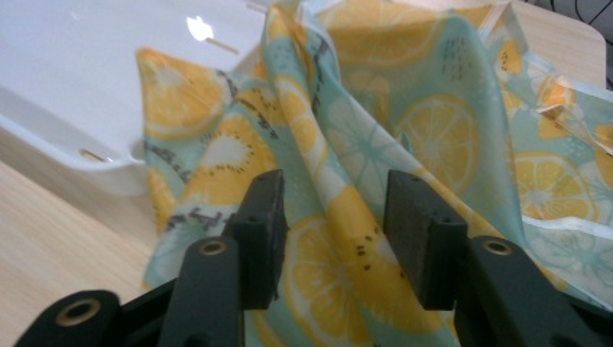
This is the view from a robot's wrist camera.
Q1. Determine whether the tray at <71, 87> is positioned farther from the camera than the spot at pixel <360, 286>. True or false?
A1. true

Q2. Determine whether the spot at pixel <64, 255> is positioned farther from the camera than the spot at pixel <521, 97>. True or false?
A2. false

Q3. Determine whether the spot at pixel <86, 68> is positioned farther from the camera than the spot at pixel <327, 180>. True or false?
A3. true

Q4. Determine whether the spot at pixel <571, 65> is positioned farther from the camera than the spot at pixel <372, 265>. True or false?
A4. true

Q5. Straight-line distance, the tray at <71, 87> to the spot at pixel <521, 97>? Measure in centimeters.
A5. 32.4 cm

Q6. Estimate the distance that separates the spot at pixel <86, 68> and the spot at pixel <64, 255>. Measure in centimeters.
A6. 13.1 cm

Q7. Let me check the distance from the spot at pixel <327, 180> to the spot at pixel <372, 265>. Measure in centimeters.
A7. 2.7 cm

